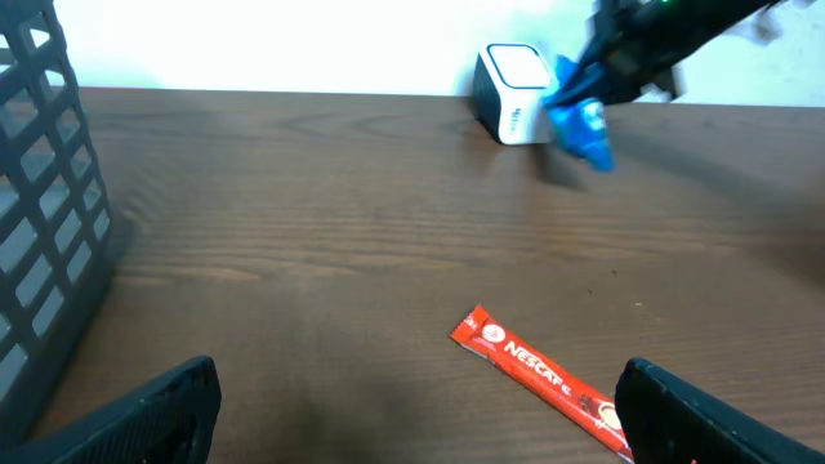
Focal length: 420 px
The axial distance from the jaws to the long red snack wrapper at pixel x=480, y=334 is 6.0 inches.
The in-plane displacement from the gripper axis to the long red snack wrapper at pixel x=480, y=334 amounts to 1.7 inches to the right and 4.5 inches down.
